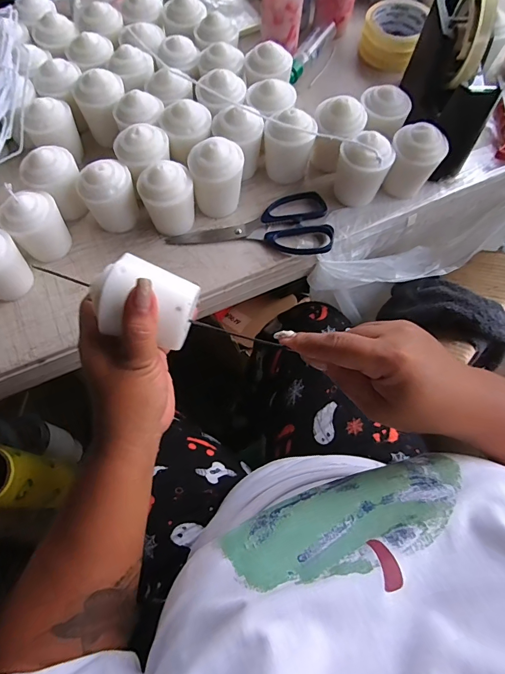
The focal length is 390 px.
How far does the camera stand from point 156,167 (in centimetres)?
38.9

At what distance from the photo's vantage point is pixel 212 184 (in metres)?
0.412

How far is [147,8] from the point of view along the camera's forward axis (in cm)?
52.6

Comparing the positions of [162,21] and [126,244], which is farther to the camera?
[162,21]

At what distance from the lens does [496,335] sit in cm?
51.1

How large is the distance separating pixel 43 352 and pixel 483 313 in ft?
1.751

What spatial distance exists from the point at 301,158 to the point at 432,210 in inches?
7.09

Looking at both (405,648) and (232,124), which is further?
(232,124)

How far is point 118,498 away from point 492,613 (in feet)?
0.732

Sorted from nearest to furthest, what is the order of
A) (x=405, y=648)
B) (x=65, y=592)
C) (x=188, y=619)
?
(x=405, y=648) < (x=188, y=619) < (x=65, y=592)

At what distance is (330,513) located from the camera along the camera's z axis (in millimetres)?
244

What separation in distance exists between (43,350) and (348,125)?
40.4 centimetres

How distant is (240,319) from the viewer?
1.018m

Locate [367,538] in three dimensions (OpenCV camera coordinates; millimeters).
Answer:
(67, 118, 223)

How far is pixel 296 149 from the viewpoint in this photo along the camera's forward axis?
0.439 metres

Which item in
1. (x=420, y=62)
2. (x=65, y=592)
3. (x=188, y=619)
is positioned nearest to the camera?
(x=188, y=619)

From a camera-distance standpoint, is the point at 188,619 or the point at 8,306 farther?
the point at 8,306

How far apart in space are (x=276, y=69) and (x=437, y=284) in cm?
35.9

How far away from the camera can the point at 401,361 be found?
23.8 centimetres

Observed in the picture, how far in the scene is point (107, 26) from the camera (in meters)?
0.508

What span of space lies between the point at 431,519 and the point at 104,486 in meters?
0.210

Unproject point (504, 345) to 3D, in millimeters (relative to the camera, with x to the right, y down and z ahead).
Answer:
(328, 12, 519)

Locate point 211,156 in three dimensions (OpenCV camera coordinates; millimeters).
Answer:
(-43, -180, 397)
